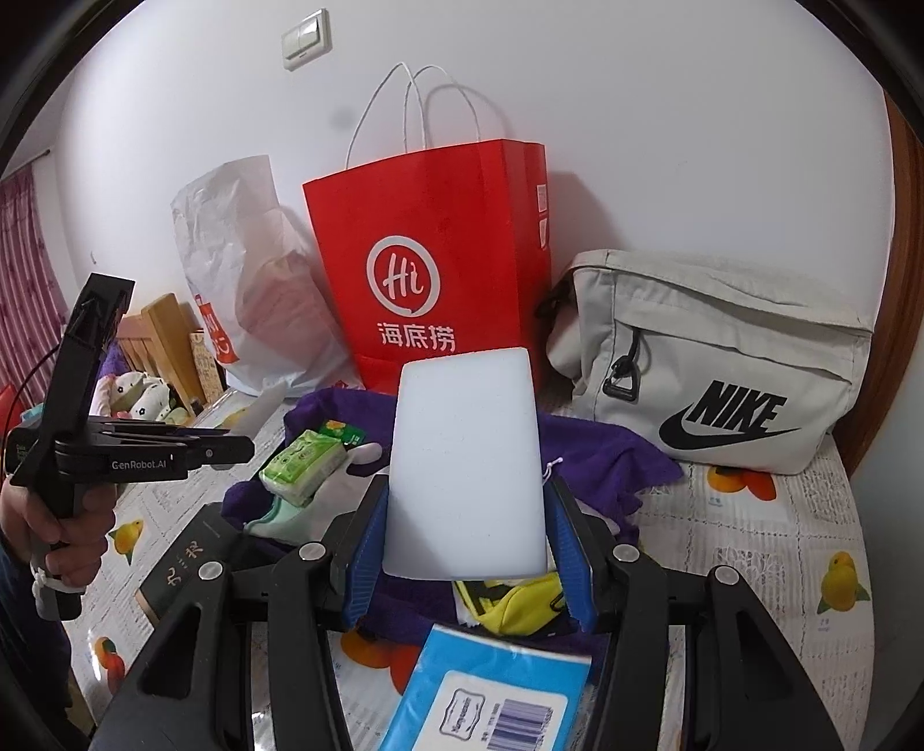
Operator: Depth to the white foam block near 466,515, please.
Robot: approximately 10.7cm
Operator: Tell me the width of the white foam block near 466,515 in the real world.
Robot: approximately 5.1cm
